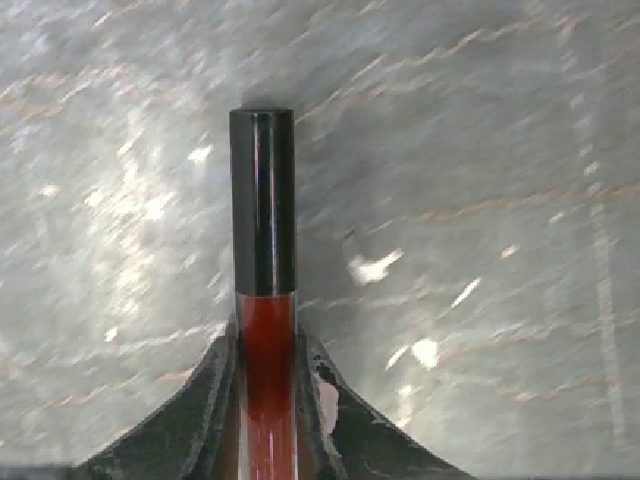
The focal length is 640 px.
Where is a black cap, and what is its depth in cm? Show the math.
Location: (263, 153)
Edges: (260, 110), (267, 296)
Apparent size = √((267 - 260)² + (296 - 110)²) = 186 px
Real size ≈ 3.8 cm
Depth = focal length × real size / apparent size = 640 × 3.8 / 186 = 13.1 cm
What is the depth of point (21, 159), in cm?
14.2
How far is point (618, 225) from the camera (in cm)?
14.1
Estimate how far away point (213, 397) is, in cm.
10.4
